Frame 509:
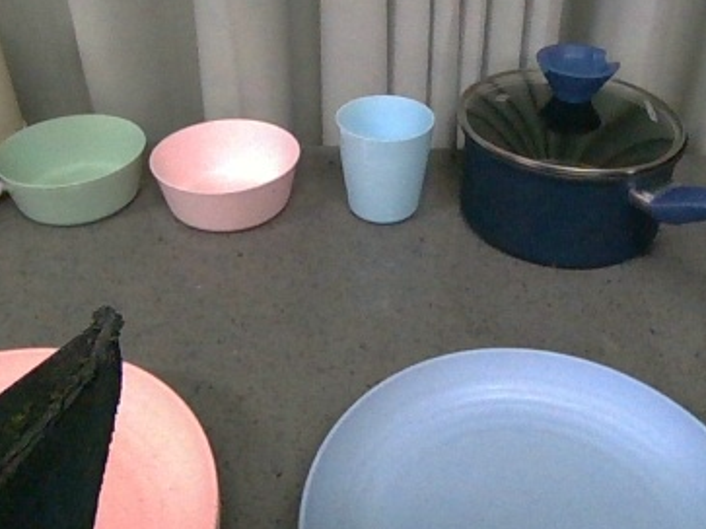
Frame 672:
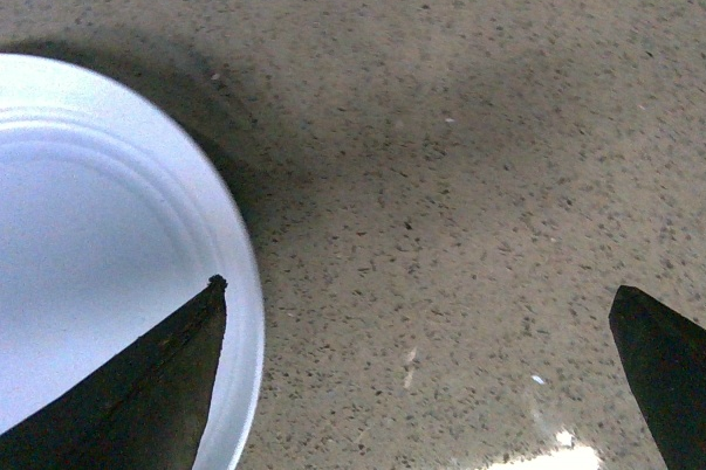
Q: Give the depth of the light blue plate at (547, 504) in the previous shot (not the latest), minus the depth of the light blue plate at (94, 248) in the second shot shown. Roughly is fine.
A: 19 centimetres.
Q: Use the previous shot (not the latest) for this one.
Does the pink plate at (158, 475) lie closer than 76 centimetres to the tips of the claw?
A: Yes.
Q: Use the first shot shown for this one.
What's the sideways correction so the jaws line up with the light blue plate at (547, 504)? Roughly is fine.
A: Right: 8 centimetres.
